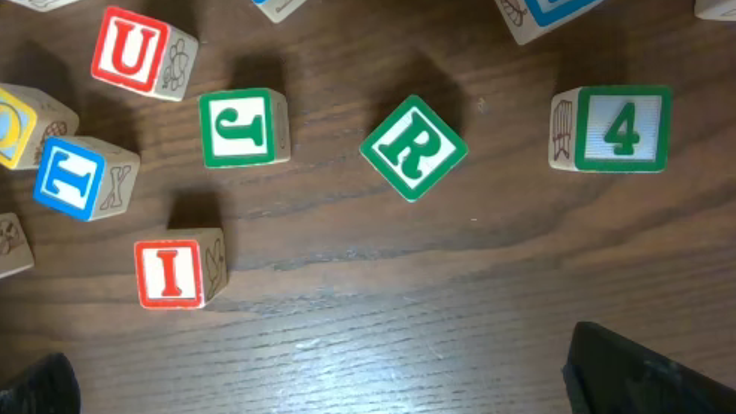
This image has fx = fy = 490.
For the yellow-topped cube at pixel (20,116) to end up where the wooden cube at pixel (179,261) is, the camera-frame move is 7.2 cm right, 6.2 cm down and 0.7 cm back.
Compared with the block at pixel (245,122), the yellow-topped cube at pixel (20,116) sits to the left in the photo.
Toward the wooden cube at pixel (179,261), the block at pixel (245,122) must move in the image in this vertical direction: down.
